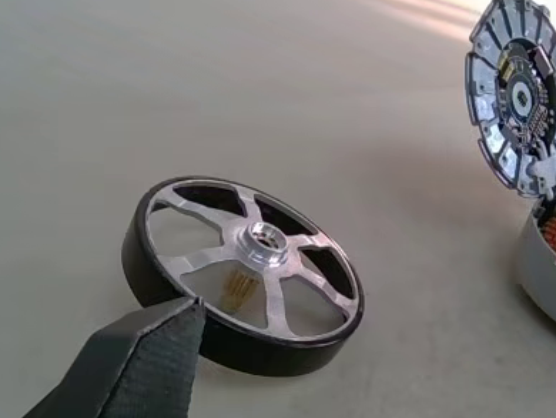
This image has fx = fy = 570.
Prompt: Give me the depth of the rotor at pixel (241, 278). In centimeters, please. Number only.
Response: 17.7

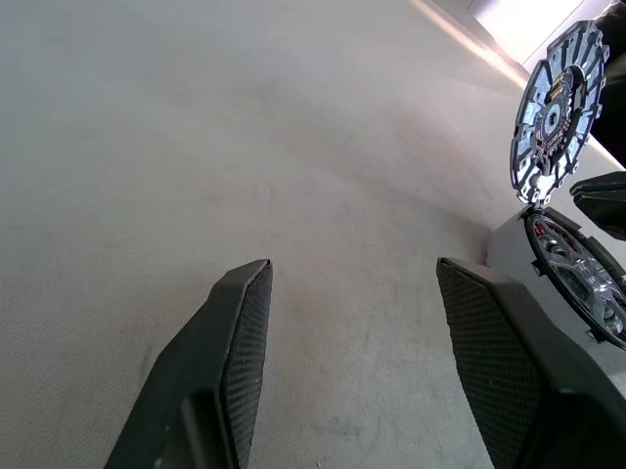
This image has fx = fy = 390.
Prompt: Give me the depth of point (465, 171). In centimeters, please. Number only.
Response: 26.8

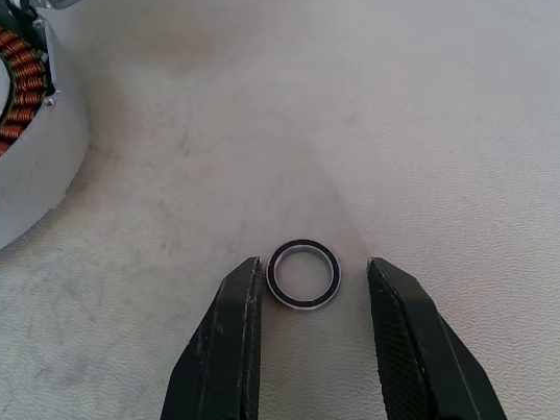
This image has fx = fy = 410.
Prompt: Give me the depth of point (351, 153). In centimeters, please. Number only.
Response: 12.9

